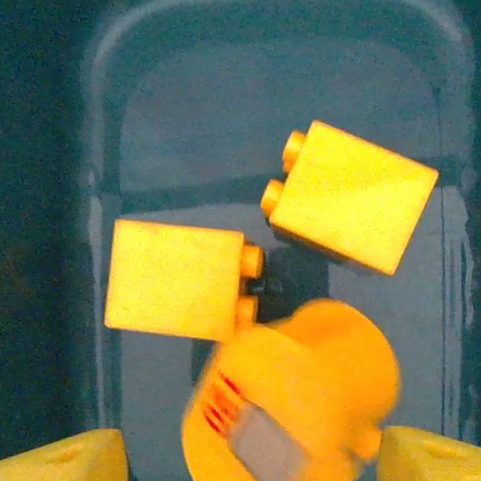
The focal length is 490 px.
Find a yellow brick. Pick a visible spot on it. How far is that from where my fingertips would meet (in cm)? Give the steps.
Where the fingertips would meet: pixel (250, 454), depth ≈ 9.3 cm
Yellow brick: pixel (352, 198), depth ≈ 13.7 cm
Ahead = object depth − fingertip depth = 13.7 − 9.3 = 4.4 cm
Right of the fingertips ≈ 2.9 cm
Down from the fingertips ≈ -5.5 cm
Distance = √(ahead² + right² + down²) = √(4.4² + 2.9² + (-5.5)²) = 7.6 cm
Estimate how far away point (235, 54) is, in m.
0.17
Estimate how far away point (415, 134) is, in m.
0.17
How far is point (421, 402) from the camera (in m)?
0.17
